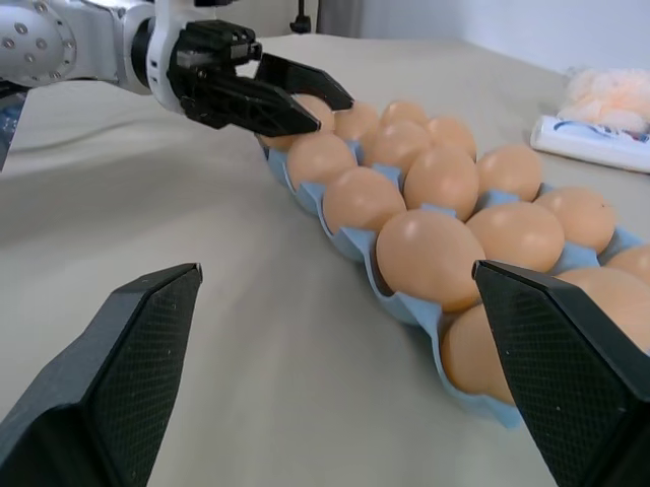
I want to know how far the point at <433, 297> is from the camera. Reply in plain English. The point at <433, 297> sits 16.4 centimetres from the camera.
I want to know how far the point at <454, 392> is from the camera. Reply in plain English. The point at <454, 392> sits 14.3 centimetres from the camera.
I want to know how far the point at <157, 60> is from the camera. Reply in plain English. The point at <157, 60> sits 23.2 centimetres from the camera.
I want to know how far the point at <383, 316> is from the camera. Reply in plain English. The point at <383, 316> sits 18.9 centimetres from the camera.
I want to know how far the point at <142, 281> is from the camera. Reply in plain English. The point at <142, 281> sits 8.6 centimetres from the camera.
I want to know how far the point at <191, 219> is from the camera. Reply in plain English. The point at <191, 219> sits 24.8 centimetres from the camera.
Tell me how far into the scene the point at <132, 86> sits, measured from the camera. Reply in plain English. Measured from the camera, the point at <132, 86> is 26.4 centimetres away.
Tell me the distance between the point at <433, 297> and the point at <191, 219>. Reply in plain English. Straight-line distance, the point at <433, 297> to the point at <191, 219>: 15.6 centimetres.
